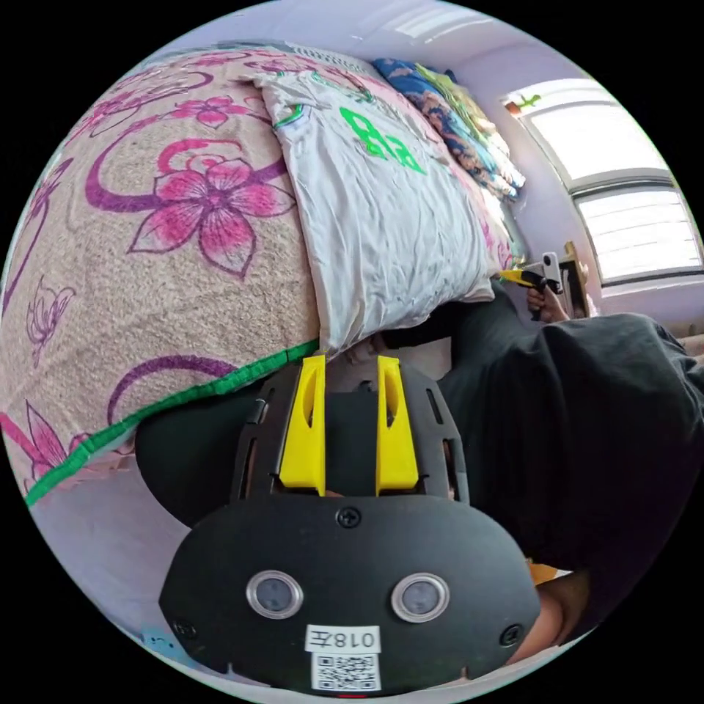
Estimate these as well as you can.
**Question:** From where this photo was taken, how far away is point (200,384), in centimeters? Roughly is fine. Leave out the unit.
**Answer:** 13

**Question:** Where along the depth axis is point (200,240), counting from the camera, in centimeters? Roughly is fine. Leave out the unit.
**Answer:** 11

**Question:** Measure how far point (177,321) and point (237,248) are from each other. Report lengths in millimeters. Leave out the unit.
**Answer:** 70

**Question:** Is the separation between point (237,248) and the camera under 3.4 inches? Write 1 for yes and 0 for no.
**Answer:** 0

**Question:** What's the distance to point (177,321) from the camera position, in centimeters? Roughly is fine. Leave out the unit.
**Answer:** 11

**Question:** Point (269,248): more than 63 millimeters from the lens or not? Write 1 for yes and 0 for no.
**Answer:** 1

